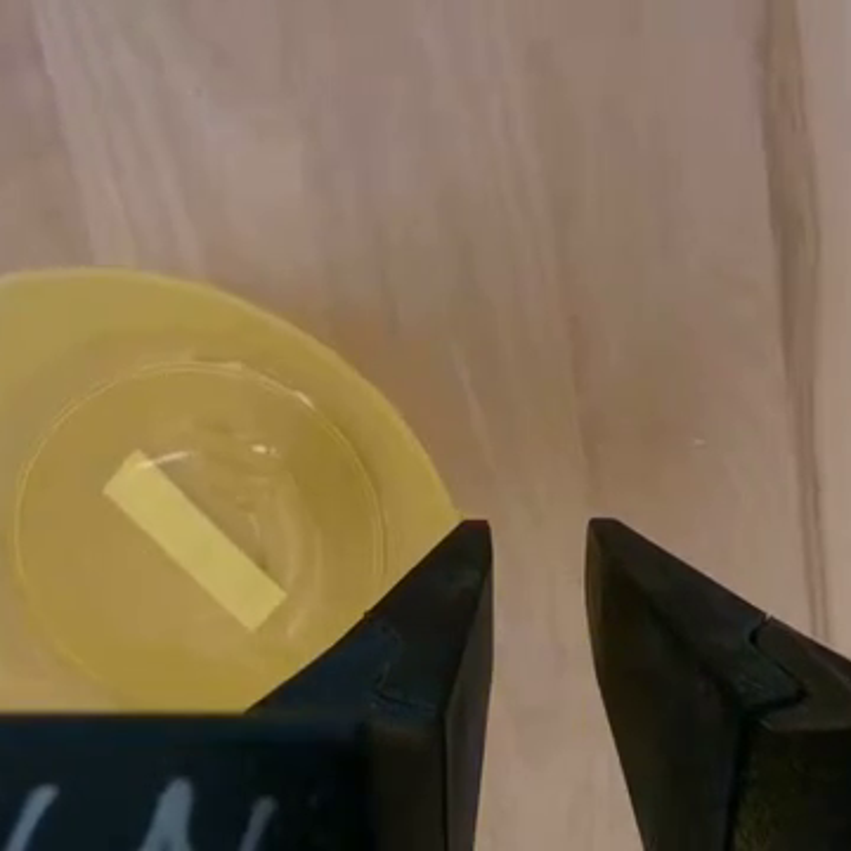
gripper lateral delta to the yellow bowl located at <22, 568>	10.8 cm to the left
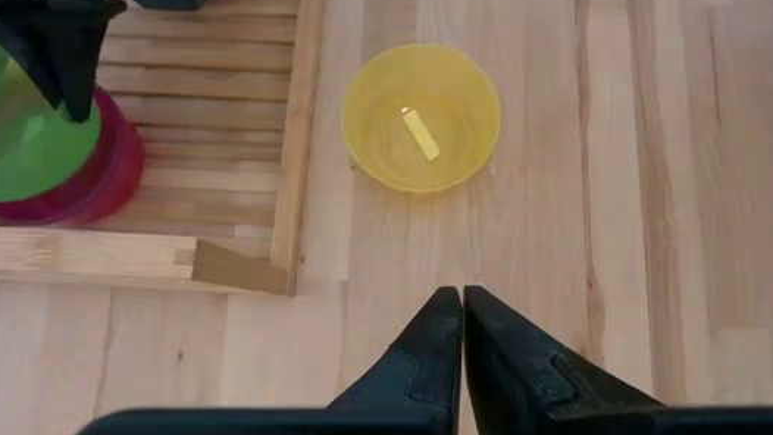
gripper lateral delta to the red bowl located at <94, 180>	24.4 cm to the left
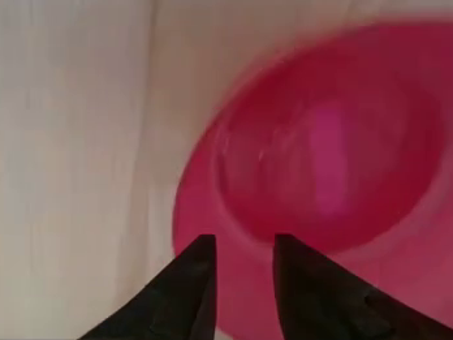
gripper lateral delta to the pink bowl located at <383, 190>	5.7 cm to the right
